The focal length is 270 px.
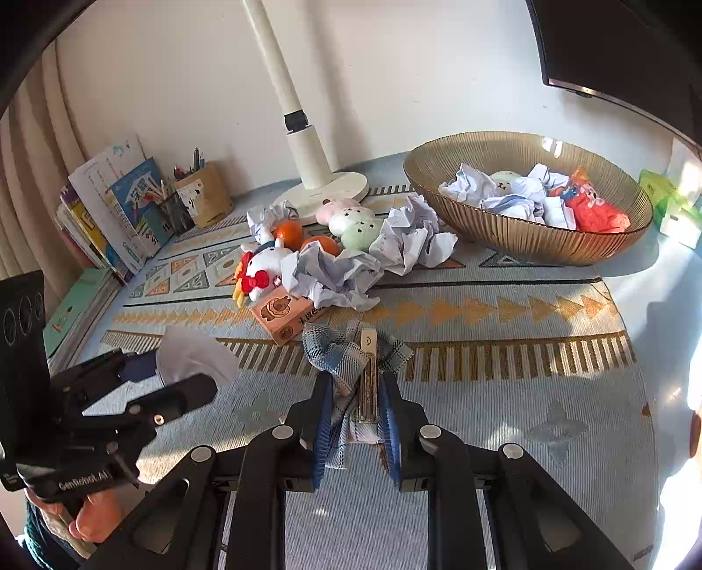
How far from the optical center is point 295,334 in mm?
219

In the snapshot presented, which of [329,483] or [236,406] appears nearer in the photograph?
[329,483]

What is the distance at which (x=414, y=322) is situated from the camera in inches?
7.83

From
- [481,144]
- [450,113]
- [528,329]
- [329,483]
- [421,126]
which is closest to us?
[329,483]

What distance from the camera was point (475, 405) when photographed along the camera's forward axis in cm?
14.5

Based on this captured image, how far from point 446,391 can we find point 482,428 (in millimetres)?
33

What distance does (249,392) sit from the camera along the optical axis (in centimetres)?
19.2

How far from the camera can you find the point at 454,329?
185mm

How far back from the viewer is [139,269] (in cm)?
47.4

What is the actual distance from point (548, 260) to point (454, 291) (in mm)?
82

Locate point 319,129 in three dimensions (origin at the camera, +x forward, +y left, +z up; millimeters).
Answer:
(389, 61, 314)

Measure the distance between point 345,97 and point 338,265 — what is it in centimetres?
33.9

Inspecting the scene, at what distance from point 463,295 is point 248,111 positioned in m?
0.481

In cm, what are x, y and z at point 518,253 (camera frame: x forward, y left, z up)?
(16.9, -12.1, 4.2)

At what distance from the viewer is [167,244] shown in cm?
51.5

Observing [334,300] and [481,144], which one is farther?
[481,144]

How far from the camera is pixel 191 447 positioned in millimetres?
167

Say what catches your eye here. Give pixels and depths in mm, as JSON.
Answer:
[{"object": "pen holder", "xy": [206, 197], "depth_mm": 436}, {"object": "brown ribbed bowl", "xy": [517, 236], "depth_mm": 148}, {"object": "wooden clip", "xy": [368, 379], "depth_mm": 118}]
